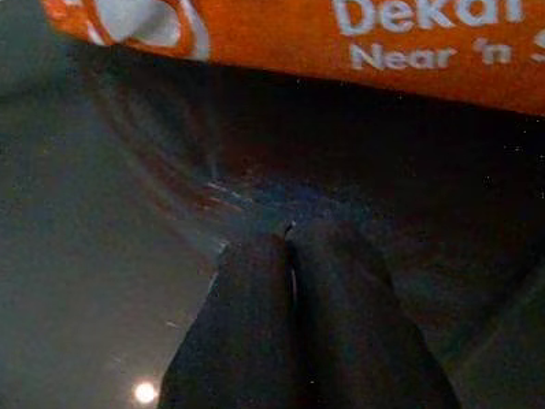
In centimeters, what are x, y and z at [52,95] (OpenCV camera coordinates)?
(-10.4, -5.2, 25.5)

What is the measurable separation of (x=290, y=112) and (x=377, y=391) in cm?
18.1

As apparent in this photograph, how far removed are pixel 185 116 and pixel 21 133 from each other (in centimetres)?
7.6

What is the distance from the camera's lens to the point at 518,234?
19.6 centimetres

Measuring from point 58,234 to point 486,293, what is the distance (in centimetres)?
15.8

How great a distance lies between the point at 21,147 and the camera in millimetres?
240

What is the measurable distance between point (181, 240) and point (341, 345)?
0.147m

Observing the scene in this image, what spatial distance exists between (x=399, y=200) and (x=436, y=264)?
0.091 ft

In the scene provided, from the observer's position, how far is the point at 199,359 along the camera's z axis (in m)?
0.067

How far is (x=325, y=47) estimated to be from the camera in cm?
19.5

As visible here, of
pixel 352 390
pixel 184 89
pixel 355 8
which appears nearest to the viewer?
pixel 352 390

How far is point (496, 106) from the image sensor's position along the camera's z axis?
0.655ft

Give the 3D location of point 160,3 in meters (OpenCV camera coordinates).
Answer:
(-0.043, -0.077, 0.208)

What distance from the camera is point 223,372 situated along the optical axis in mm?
63

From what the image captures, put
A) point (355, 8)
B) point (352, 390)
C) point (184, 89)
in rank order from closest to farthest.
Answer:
point (352, 390) < point (355, 8) < point (184, 89)

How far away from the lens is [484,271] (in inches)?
7.46

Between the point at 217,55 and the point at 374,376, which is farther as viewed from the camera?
the point at 217,55

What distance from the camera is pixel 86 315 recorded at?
0.638 feet

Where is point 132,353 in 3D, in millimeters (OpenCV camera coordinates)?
(-48, 51, 186)

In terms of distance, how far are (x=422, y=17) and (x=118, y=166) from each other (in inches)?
5.19

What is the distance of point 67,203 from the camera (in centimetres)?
22.1

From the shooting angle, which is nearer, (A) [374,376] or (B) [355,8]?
(A) [374,376]

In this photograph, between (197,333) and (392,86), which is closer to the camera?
(197,333)
